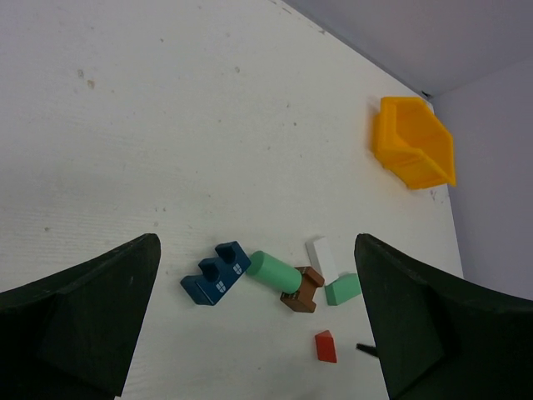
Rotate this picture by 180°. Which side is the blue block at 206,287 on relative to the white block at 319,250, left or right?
Right

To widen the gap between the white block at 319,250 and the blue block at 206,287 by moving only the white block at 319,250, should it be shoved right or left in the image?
Right

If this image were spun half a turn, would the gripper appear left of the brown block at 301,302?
No

